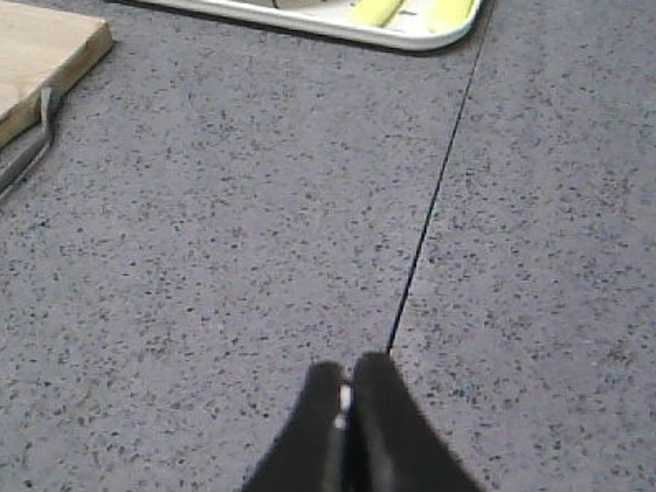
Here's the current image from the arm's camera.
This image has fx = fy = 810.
What distance is point 65,185 from the camera at? Roughly is fine.
39 cm
What's the distance from my viewpoint to point 627,32? Roughly is fine.
47 cm
please estimate depth for point 311,218
Roughly is fine.
37 cm
I'm wondering how far point 562,276 is from point 627,32. Roughly is fine.
21 cm
